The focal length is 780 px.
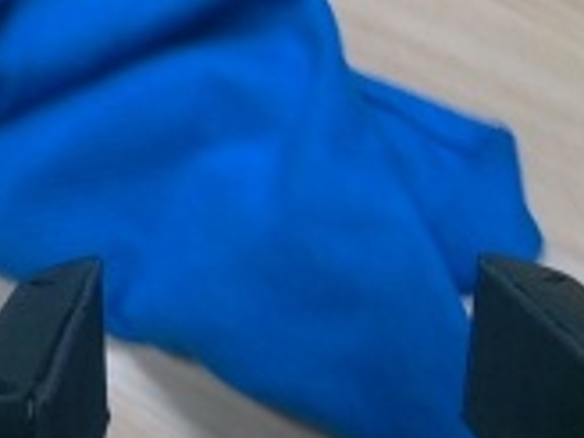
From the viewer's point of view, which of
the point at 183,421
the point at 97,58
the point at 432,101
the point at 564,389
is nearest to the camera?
the point at 564,389

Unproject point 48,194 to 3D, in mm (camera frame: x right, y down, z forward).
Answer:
(-59, -6, 182)

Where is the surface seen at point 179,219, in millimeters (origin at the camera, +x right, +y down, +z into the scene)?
(-27, 0, 181)

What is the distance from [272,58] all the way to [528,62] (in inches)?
3.67

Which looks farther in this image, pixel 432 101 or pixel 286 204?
pixel 432 101

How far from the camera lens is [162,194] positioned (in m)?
0.184

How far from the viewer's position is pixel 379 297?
0.163 meters

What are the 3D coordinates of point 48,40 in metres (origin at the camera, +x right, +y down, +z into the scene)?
(-0.062, -0.045, 0.194)

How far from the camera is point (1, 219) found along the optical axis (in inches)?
7.09

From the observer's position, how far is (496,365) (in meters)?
0.096

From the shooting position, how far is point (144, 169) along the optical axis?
0.185m

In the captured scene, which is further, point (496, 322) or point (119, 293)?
point (119, 293)

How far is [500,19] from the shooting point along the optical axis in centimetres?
25.9

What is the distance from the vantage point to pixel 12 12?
0.202 meters

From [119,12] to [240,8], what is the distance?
3.1 centimetres

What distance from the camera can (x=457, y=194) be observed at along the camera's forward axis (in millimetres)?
204

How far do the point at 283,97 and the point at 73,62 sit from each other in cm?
5.4

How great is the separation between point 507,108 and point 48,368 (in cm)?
19.2

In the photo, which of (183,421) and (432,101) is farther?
(432,101)

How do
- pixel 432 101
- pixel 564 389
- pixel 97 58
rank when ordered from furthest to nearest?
pixel 432 101
pixel 97 58
pixel 564 389

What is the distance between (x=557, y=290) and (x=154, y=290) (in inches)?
4.06

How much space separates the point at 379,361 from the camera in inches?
6.41

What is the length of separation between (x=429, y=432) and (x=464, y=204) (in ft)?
0.209
